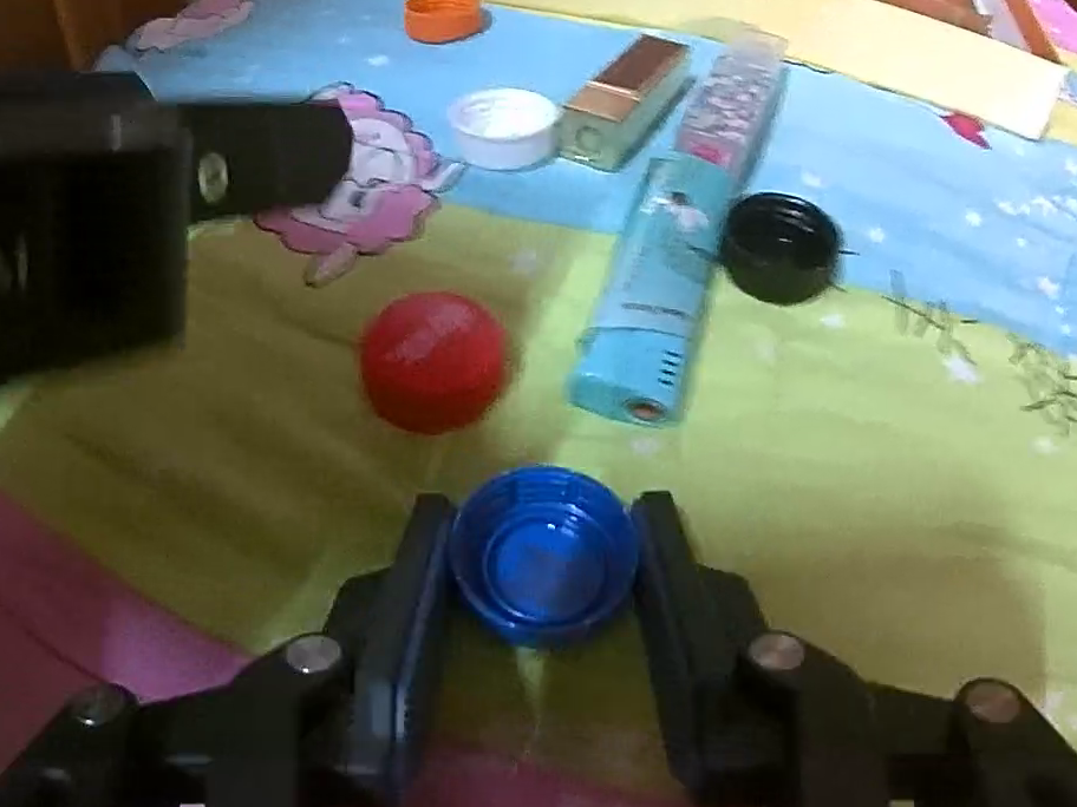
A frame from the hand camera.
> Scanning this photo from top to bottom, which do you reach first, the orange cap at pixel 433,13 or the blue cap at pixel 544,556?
the orange cap
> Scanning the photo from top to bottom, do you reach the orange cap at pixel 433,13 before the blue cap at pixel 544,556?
yes
